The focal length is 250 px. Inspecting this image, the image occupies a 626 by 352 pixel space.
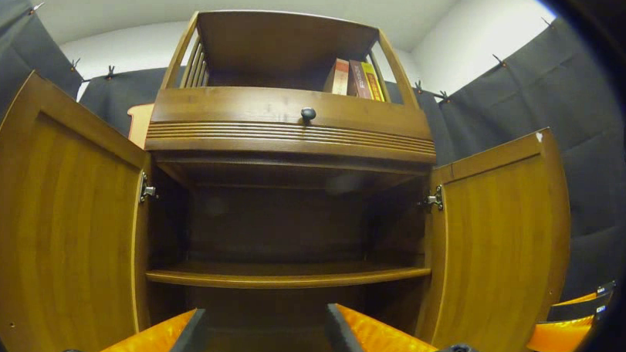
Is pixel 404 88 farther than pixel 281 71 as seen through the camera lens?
No

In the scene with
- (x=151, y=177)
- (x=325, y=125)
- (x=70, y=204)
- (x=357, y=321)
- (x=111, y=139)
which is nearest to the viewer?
(x=357, y=321)

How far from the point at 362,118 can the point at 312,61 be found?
513 millimetres

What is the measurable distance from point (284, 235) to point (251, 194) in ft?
0.562

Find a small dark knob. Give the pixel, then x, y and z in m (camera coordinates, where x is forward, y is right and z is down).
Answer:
(308, 114), at (0.430, -0.005, -0.124)

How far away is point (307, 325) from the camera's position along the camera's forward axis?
64.2cm

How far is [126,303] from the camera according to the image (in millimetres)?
242

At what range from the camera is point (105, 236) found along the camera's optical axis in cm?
22.3

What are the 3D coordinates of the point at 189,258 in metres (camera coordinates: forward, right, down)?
(0.603, -0.346, 0.266)

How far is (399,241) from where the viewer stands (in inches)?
22.76

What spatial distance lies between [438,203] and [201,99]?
1.662 ft

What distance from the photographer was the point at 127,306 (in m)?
0.243

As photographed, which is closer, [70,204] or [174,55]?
[70,204]

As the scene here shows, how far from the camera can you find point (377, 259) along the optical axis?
0.665m

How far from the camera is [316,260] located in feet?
2.390

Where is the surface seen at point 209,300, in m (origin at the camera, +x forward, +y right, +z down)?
(0.571, -0.279, 0.402)

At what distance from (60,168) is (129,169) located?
0.154m

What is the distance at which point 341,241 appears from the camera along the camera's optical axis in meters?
0.768

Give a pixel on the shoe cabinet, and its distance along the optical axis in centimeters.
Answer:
(291, 141), 42.2 centimeters
